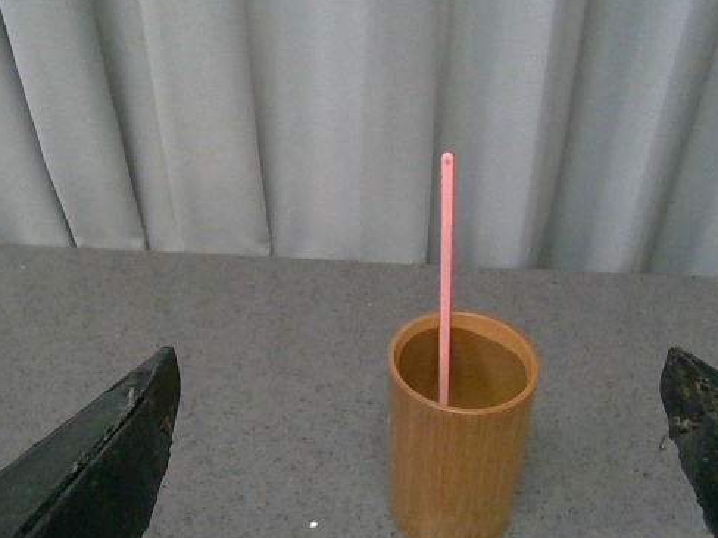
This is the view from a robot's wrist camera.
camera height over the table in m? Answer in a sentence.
The camera is 0.356 m above the table.

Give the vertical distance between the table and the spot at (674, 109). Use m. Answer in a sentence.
The spot at (674, 109) is 0.174 m above the table.

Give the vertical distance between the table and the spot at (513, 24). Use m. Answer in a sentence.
Measured up from the table, the spot at (513, 24) is at 0.249 m.

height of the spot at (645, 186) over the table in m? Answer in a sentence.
Measured up from the table, the spot at (645, 186) is at 0.094 m.

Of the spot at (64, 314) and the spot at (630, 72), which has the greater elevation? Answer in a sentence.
Of the spot at (64, 314) and the spot at (630, 72), the spot at (630, 72) is higher.

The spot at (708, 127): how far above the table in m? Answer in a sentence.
The spot at (708, 127) is 0.145 m above the table.

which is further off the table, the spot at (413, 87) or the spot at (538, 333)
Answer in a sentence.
Of the spot at (413, 87) and the spot at (538, 333), the spot at (413, 87) is higher.

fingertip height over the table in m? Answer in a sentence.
The fingertips are 0.285 m off the table.

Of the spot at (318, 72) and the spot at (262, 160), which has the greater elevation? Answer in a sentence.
Of the spot at (318, 72) and the spot at (262, 160), the spot at (318, 72) is higher.

